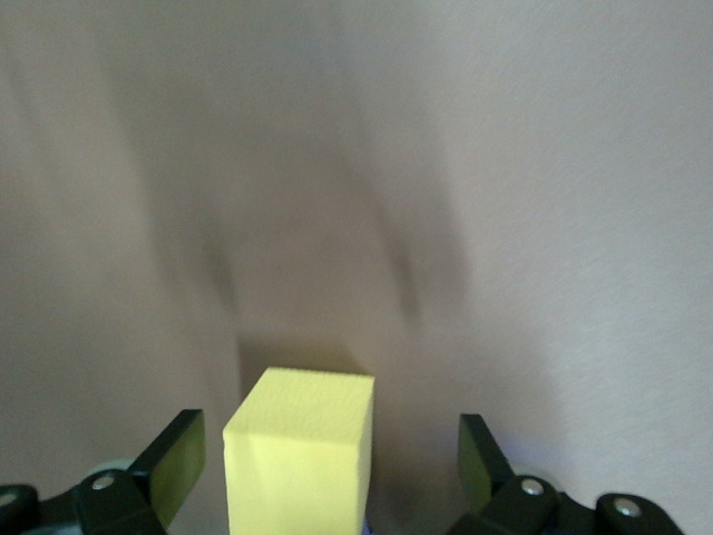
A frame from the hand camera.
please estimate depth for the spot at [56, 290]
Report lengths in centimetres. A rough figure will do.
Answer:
27 centimetres.
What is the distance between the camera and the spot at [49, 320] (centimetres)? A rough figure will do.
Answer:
27 centimetres.
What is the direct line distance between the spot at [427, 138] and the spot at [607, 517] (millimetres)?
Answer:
156 millimetres.
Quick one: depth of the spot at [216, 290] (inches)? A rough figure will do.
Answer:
9 inches.
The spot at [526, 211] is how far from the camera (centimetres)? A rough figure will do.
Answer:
19 centimetres.
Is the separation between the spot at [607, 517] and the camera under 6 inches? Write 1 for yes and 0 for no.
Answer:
1
